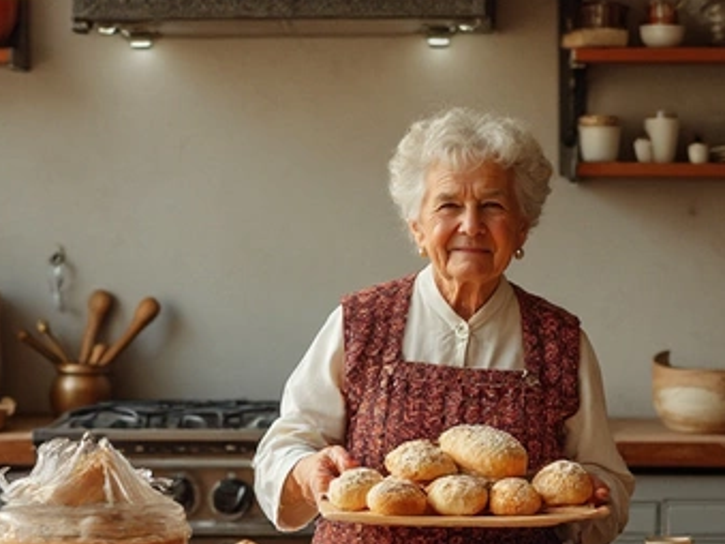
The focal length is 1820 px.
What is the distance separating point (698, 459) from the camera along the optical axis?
4.29 metres

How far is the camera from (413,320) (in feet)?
10.7

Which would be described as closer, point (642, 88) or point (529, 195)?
point (529, 195)

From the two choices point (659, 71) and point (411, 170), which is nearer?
point (411, 170)

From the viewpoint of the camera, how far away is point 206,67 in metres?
4.95

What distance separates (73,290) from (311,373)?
1.90m

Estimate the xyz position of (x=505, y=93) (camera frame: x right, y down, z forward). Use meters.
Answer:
(0.39, -0.48, 4.90)

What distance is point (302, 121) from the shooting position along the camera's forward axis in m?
4.94

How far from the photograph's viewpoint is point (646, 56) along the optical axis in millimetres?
4617

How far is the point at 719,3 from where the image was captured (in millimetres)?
4745

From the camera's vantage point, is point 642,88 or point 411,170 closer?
point 411,170

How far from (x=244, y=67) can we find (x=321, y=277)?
60cm

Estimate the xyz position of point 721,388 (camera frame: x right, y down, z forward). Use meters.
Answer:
(0.87, 0.28, 4.41)

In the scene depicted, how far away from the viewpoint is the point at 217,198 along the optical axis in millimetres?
4965

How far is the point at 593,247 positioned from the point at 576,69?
0.48 m

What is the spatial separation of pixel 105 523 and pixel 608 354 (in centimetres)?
268

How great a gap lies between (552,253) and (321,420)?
185cm

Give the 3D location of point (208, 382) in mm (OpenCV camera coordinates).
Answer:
(-422, 302, 4987)

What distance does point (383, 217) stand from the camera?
16.2 ft

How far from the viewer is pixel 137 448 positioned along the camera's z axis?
432 centimetres

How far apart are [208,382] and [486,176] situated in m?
1.98
